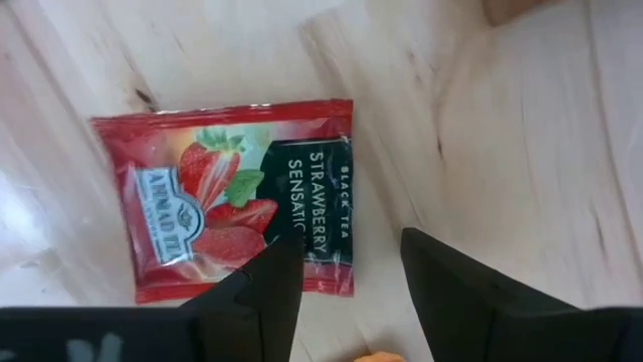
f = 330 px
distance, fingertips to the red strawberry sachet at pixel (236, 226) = 4 cm
